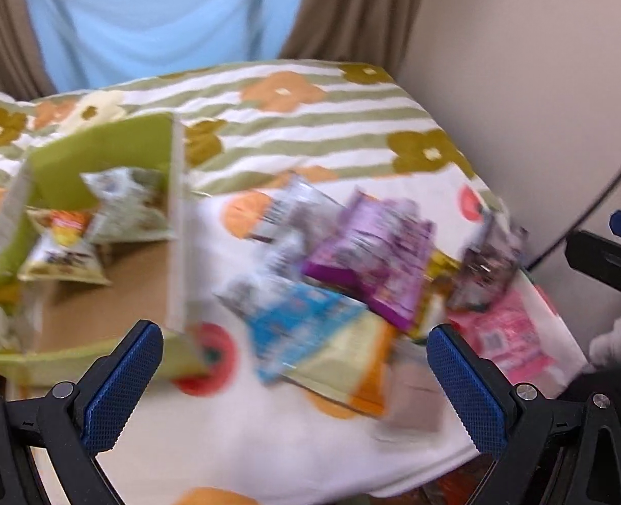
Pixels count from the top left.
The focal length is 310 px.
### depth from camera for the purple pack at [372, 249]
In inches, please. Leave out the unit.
13.0

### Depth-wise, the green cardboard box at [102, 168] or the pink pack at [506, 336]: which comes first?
pink pack

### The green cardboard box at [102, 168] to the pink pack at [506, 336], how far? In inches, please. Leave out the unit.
24.5

